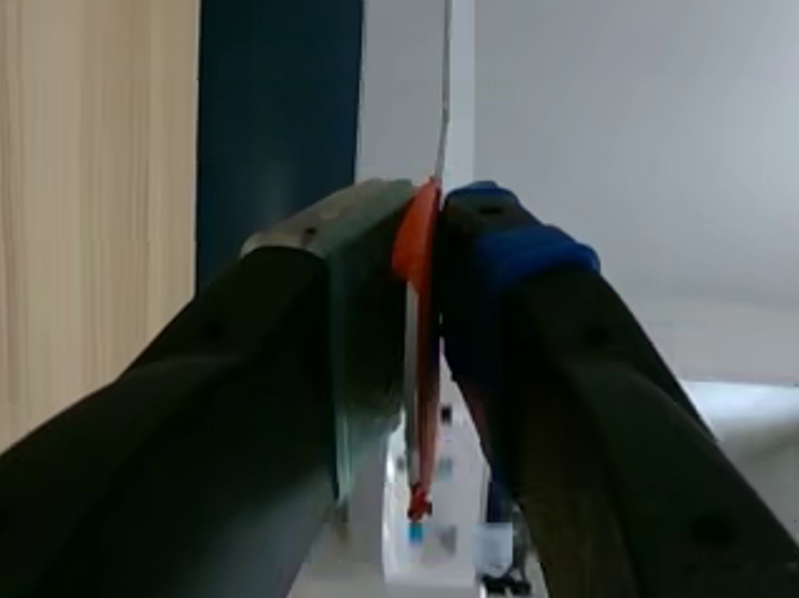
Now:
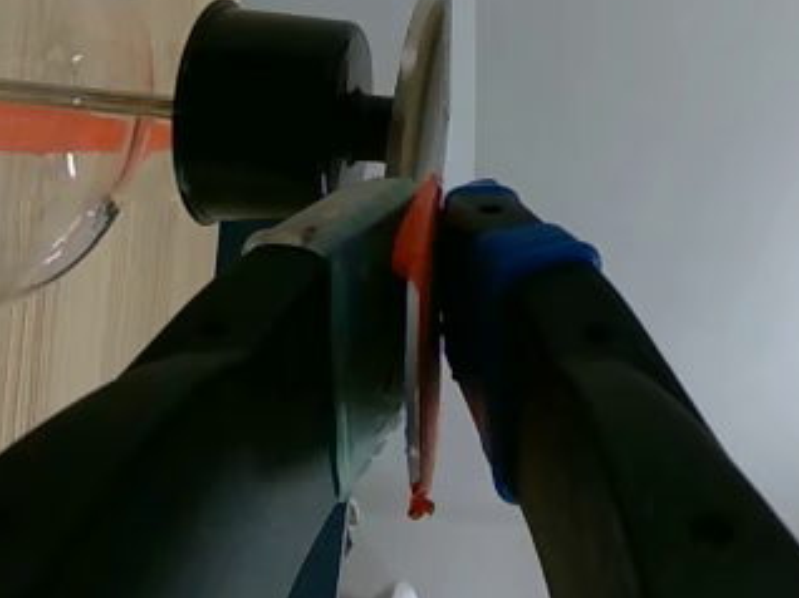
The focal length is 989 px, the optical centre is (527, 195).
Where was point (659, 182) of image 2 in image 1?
out of view
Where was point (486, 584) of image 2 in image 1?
hidden
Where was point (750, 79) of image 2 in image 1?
out of view
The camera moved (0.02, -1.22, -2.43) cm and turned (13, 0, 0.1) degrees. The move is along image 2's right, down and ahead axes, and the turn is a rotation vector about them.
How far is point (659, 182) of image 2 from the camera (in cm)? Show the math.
Match in image 1: out of view, so can't triangulate
Depth ~ 144.9 cm
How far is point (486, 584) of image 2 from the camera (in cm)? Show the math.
Match in image 1: hidden, so can't triangulate
Depth ~ 260.0 cm
